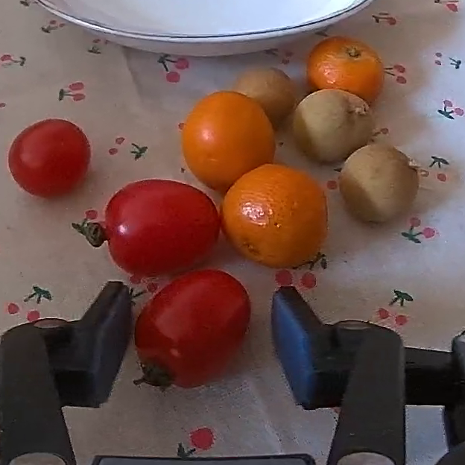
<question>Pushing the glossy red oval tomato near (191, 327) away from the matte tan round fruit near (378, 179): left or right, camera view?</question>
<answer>left</answer>
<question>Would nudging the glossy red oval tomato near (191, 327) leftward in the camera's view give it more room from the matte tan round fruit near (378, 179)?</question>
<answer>yes</answer>
